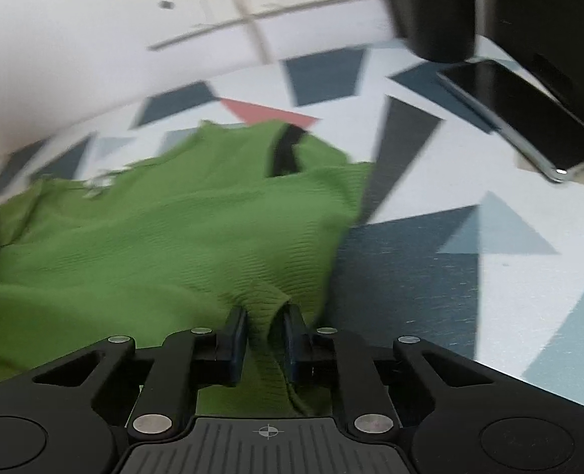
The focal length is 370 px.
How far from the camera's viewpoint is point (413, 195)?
0.814 ft

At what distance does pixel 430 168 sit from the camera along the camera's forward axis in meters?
0.261

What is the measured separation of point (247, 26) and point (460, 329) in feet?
1.276

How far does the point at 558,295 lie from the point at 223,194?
0.225 meters

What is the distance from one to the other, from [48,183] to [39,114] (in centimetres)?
18.7

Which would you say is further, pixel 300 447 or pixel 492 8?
pixel 492 8

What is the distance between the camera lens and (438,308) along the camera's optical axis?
0.195m

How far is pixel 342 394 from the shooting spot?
0.067m

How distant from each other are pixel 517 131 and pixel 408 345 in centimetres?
24.4

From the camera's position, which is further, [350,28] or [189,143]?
[350,28]

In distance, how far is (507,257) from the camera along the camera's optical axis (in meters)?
0.203

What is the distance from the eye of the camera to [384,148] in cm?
28.3

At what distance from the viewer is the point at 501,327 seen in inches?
7.01

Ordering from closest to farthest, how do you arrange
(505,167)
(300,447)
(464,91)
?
(300,447), (505,167), (464,91)

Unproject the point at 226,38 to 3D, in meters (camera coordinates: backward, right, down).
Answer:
(-0.403, -0.075, -0.238)

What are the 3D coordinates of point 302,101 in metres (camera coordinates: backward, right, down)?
(-0.350, 0.012, -0.131)

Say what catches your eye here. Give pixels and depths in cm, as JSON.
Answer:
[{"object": "patterned table", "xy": [507, 287], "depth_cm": 19.2}]

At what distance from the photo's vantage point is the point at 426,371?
0.073 m
